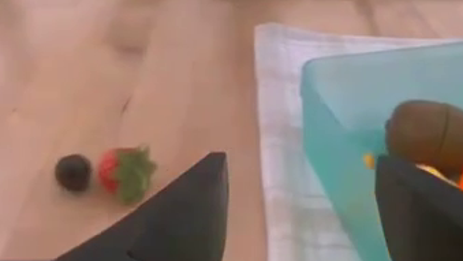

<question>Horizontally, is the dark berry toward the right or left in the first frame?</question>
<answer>left</answer>
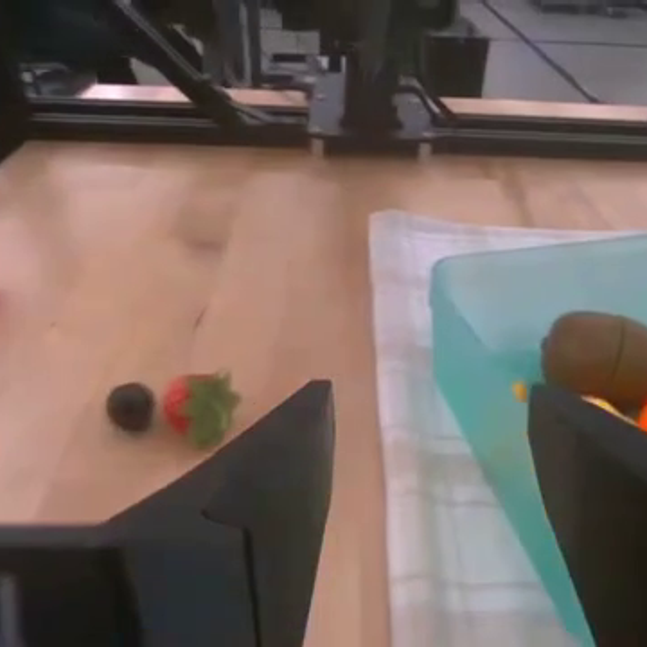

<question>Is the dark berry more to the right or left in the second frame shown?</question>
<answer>left</answer>
